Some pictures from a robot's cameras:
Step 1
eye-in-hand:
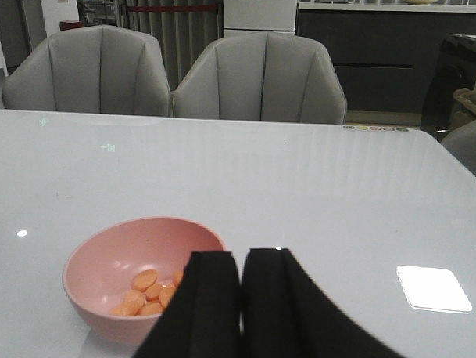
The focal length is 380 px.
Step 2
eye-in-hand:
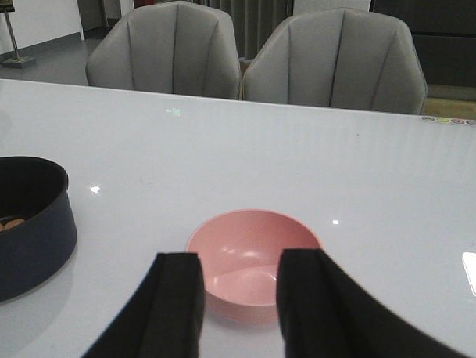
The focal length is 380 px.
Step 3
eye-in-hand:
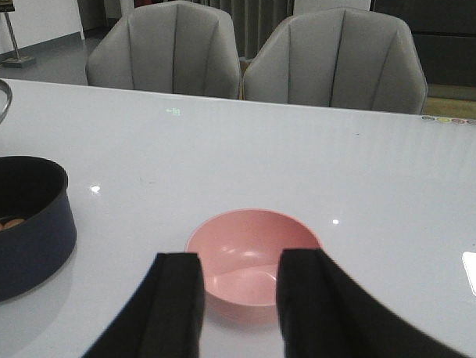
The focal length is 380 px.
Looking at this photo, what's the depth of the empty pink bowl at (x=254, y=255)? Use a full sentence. The range from the camera to the empty pink bowl at (x=254, y=255) is 42.4 cm.
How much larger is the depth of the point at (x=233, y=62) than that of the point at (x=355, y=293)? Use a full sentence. The depth of the point at (x=233, y=62) minus the depth of the point at (x=355, y=293) comes out to 99.9 cm.
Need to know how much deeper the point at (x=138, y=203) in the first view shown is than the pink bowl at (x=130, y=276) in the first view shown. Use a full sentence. The depth gap between the pink bowl at (x=130, y=276) in the first view shown and the farther point at (x=138, y=203) in the first view shown is 15.8 cm.
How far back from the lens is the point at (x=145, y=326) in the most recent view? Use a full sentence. The point at (x=145, y=326) in the most recent view lies at roughly 8.2 cm from the camera.
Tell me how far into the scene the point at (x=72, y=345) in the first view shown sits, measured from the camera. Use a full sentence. The range from the camera to the point at (x=72, y=345) in the first view shown is 31.7 cm.
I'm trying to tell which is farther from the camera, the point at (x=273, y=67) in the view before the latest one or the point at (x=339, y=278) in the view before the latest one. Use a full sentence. Of the two, the point at (x=273, y=67) in the view before the latest one and the point at (x=339, y=278) in the view before the latest one, the farther is the point at (x=273, y=67) in the view before the latest one.
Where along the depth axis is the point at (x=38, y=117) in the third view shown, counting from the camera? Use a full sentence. The range from the camera to the point at (x=38, y=117) in the third view shown is 81.1 cm.
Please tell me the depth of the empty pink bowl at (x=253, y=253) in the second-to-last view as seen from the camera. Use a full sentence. The picture puts the empty pink bowl at (x=253, y=253) in the second-to-last view at a depth of 42.5 cm.
